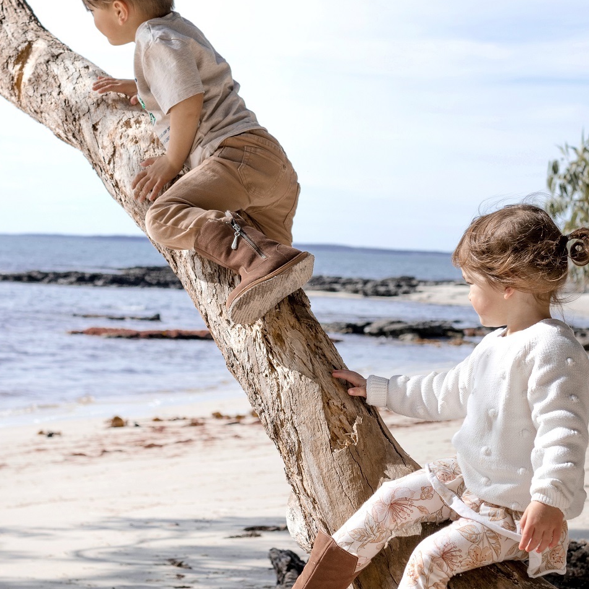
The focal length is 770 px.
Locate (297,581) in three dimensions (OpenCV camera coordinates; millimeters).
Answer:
(7, 791, 2117)

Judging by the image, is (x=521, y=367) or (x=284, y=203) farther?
(x=284, y=203)

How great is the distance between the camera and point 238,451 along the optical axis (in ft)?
25.6

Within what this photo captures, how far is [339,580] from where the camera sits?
2083 millimetres

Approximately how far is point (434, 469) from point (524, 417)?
1.01ft

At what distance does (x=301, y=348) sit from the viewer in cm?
237

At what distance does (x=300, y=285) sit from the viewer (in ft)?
7.77

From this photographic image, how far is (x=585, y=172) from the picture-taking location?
9.03 metres

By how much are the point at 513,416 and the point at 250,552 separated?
9.92 ft

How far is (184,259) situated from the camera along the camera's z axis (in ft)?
8.70

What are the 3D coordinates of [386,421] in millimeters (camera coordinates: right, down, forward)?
(1128, 1555, 9483)

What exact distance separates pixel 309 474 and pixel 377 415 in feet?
0.91

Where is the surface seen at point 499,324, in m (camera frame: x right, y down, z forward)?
(0.57, 0.08, 2.16)

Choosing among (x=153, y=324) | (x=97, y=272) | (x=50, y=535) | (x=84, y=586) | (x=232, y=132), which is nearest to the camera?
(x=232, y=132)

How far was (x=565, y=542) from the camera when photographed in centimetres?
202

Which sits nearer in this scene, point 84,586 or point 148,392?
point 84,586

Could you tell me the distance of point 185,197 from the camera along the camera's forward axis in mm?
2486

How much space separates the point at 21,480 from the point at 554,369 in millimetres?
5884

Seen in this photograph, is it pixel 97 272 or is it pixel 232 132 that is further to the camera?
pixel 97 272

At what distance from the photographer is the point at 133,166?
2.80 metres

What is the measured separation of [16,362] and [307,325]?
41.9 ft

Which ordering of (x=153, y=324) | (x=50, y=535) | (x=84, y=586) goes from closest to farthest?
(x=84, y=586), (x=50, y=535), (x=153, y=324)

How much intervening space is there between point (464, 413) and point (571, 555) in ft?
5.60
